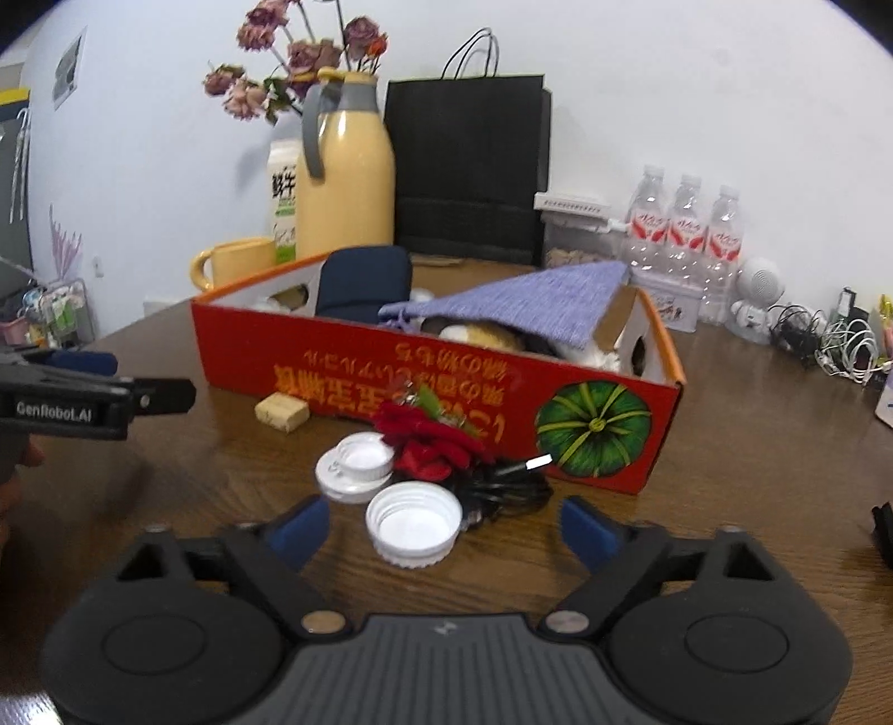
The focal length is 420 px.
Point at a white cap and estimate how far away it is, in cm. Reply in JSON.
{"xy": [413, 522], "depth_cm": 17.0}
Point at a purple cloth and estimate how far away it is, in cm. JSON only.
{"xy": [562, 303], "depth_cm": 21.7}
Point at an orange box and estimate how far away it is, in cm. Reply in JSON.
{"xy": [603, 426], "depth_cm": 19.5}
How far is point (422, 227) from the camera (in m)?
0.58
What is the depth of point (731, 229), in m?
0.47
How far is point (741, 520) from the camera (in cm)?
19.0
